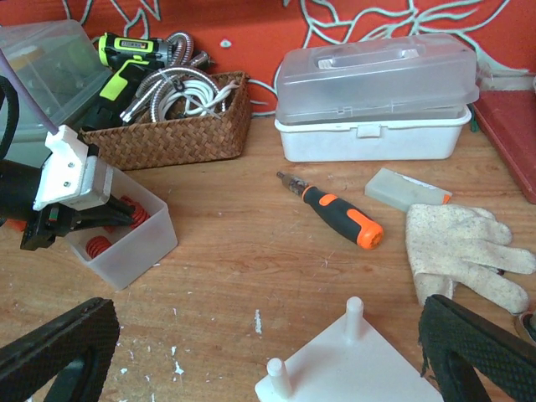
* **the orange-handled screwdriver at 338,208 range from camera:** 393 mm
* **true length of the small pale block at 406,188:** 87 mm
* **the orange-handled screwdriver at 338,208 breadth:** 33 mm
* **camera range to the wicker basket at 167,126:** 504 mm
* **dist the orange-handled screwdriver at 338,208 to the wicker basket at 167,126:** 292 mm
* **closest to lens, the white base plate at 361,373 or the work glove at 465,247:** the white base plate
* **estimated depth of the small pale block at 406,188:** 423 mm
